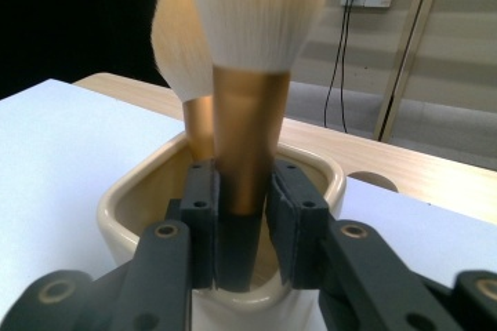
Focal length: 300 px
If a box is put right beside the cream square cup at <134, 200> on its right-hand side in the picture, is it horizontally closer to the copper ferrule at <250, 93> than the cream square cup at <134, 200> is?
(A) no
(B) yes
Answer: (B) yes
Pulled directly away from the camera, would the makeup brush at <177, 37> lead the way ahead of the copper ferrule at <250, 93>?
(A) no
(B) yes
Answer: (B) yes
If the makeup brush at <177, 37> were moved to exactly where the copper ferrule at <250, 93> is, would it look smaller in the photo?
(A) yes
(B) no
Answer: (B) no
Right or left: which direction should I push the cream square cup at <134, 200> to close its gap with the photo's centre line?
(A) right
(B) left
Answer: (A) right
